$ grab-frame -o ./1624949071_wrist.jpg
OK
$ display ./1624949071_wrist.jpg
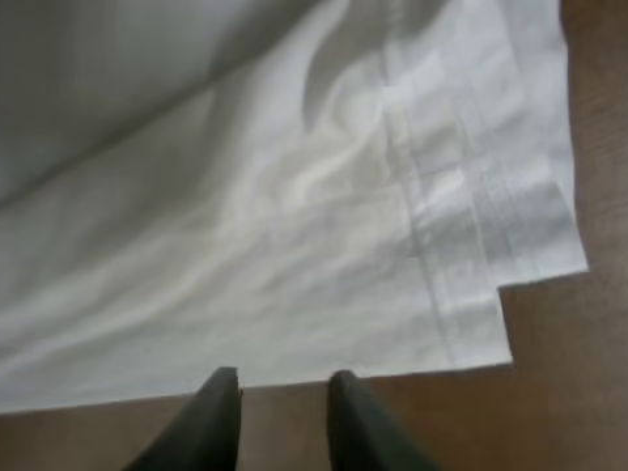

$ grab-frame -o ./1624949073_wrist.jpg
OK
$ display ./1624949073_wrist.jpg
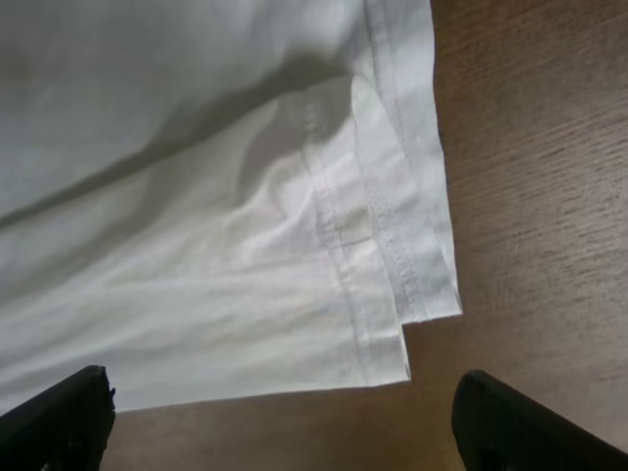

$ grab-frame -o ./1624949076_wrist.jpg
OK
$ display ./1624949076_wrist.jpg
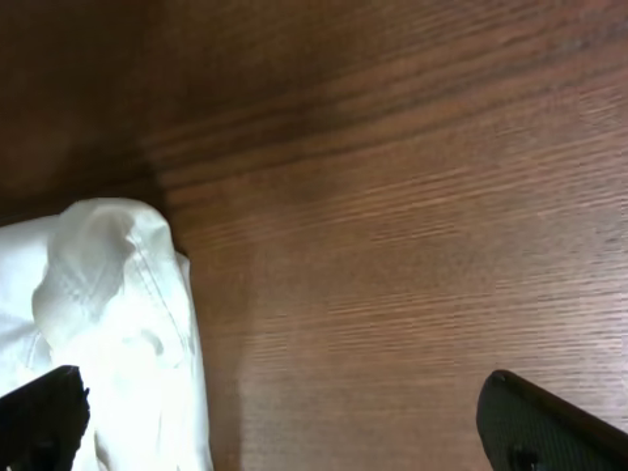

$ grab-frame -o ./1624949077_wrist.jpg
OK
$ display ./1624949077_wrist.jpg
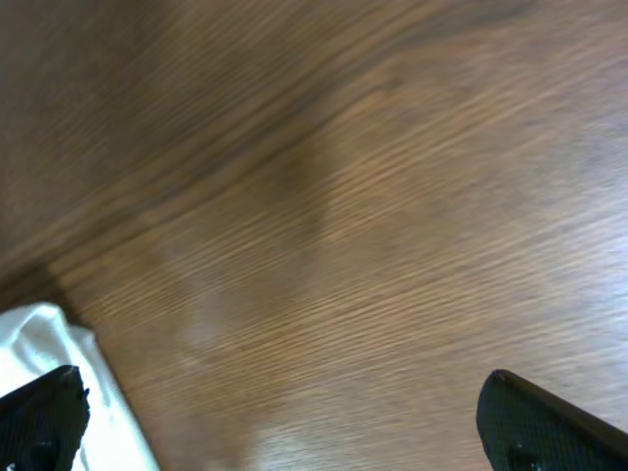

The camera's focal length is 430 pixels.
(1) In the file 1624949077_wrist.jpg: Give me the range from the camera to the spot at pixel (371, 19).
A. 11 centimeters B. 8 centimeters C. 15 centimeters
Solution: C.
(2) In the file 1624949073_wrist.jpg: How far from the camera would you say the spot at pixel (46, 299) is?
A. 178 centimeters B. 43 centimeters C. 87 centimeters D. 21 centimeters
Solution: D.
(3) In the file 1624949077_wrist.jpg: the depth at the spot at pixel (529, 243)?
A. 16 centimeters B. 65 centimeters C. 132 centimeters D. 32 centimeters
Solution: A.
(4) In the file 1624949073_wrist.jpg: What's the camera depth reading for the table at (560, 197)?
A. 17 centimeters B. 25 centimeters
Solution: A.
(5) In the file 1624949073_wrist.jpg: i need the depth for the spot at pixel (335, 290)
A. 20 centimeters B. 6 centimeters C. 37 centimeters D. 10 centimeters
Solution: A.
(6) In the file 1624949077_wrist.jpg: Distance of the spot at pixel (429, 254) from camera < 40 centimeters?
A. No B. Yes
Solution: B.
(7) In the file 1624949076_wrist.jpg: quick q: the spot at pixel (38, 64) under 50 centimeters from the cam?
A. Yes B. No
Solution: A.
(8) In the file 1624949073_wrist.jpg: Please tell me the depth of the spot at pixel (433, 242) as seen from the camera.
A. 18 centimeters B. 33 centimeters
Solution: A.
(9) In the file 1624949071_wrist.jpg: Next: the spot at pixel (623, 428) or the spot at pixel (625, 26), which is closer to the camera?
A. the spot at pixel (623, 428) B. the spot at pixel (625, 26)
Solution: B.
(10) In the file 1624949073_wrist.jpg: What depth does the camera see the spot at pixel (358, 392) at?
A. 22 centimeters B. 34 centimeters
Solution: A.
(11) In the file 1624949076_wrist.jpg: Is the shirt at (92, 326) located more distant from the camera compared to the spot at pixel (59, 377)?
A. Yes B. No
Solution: A.
